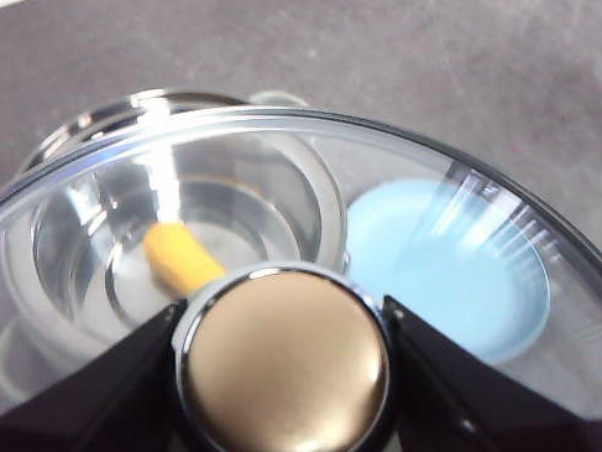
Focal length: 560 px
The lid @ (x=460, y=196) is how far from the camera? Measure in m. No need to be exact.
0.18 m
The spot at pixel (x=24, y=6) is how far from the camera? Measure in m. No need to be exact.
0.70 m
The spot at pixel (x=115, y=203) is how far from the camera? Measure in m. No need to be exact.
0.17 m
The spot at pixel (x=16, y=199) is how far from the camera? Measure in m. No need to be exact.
0.16 m
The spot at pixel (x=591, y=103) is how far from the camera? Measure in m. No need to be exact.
0.69 m
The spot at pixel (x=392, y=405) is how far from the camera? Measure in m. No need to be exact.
0.11 m
